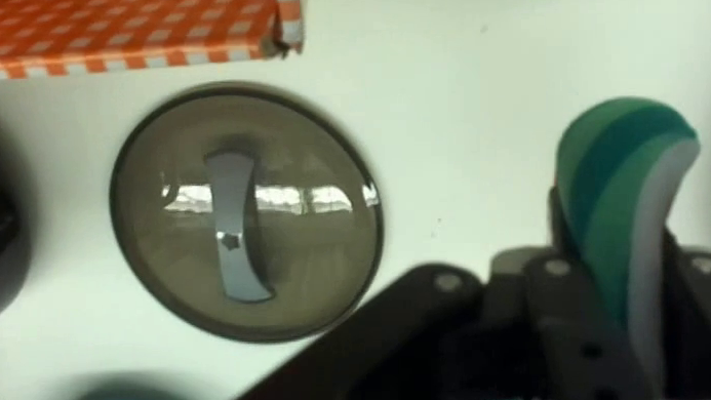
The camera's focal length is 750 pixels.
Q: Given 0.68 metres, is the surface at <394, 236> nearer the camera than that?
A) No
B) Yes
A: B
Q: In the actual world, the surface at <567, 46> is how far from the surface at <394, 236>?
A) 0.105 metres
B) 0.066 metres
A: A
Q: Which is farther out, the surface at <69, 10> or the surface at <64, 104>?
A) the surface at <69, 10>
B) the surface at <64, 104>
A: B
